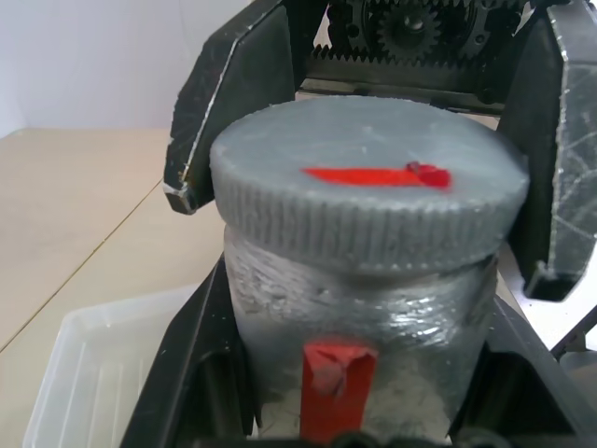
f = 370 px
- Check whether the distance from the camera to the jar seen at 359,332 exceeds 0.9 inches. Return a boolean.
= true
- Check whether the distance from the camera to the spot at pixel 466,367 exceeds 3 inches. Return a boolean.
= false
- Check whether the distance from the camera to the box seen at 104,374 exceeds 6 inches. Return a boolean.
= true
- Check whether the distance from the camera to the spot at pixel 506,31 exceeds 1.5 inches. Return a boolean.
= true
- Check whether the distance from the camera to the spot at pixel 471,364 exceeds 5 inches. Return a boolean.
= false
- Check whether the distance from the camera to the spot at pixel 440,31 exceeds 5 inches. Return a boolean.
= false
